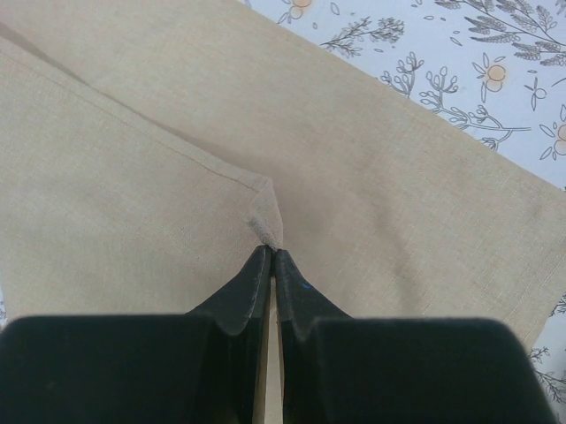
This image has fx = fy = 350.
[request] Camera-to-surface at [290, 95] range? In millimetres, please.
[reply] The surface at [290, 95] appears at a camera distance of 238 millimetres.
[request] Camera-to-surface at [32, 37] range? In millimetres, please.
[reply] The surface at [32, 37] appears at a camera distance of 269 millimetres.
[request] Camera-to-surface at [251, 59] range? In millimetres, please.
[reply] The surface at [251, 59] appears at a camera distance of 243 millimetres.
[request] Camera-to-surface at [165, 178] range? In millimetres, please.
[reply] The surface at [165, 178] appears at a camera distance of 243 millimetres.
